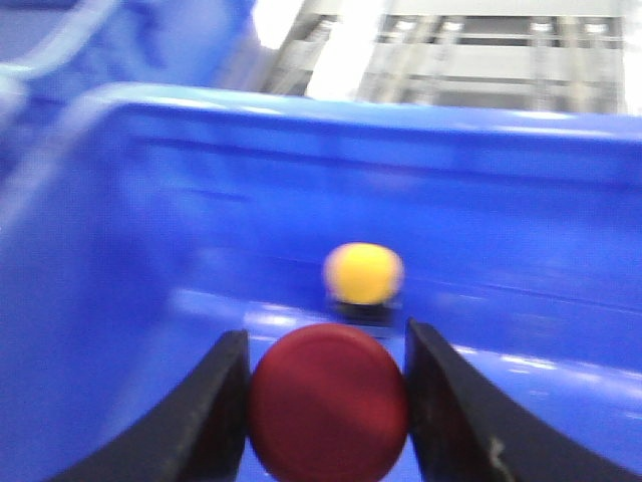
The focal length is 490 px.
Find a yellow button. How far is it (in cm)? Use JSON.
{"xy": [364, 271], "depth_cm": 26.9}
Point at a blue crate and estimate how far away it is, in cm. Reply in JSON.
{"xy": [175, 216], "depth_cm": 33.5}
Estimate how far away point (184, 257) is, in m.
0.362
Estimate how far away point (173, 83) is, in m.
0.415
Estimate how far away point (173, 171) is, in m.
0.302
